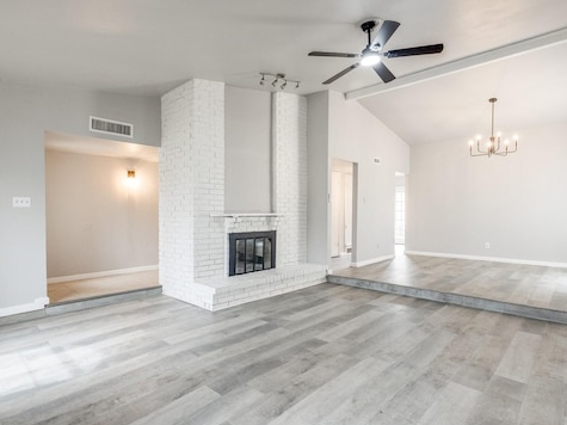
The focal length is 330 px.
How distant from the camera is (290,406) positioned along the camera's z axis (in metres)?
2.21

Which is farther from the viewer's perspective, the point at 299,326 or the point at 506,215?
the point at 506,215

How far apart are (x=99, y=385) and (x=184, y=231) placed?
2703mm

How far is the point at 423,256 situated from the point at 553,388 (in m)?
6.22

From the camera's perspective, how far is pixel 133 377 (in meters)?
2.60

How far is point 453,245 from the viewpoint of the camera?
8.27 meters

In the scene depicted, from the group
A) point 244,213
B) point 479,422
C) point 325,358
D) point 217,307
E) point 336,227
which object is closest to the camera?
point 479,422

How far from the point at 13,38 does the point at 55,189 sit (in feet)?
10.7

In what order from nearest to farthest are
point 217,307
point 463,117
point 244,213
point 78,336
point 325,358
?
point 325,358 < point 78,336 < point 217,307 < point 244,213 < point 463,117

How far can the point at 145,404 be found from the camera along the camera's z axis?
224 centimetres

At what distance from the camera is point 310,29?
3.64 m

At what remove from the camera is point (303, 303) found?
4.67 m

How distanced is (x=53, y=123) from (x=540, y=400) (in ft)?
19.1

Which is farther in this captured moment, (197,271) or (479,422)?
(197,271)

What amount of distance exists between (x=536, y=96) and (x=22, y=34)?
763 cm

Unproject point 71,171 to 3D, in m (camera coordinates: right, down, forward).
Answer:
(-3.90, -0.75, 5.95)

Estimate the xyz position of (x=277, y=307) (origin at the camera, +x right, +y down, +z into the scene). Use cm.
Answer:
(-9, 132, 450)

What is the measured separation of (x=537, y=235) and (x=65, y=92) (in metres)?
9.16

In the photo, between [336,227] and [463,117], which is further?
[336,227]

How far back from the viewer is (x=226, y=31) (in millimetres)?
3570

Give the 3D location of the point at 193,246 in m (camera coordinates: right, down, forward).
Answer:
(-1.34, 0.51, 4.84)

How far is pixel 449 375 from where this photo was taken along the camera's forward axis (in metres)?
2.65

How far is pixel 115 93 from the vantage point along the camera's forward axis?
4.84m
